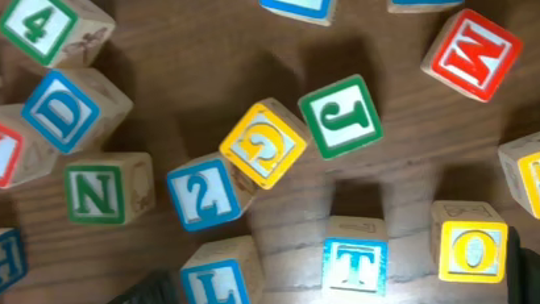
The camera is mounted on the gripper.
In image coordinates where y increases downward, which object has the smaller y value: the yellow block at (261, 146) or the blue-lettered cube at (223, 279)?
The yellow block

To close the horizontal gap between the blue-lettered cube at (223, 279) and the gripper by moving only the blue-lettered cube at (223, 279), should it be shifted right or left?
Right

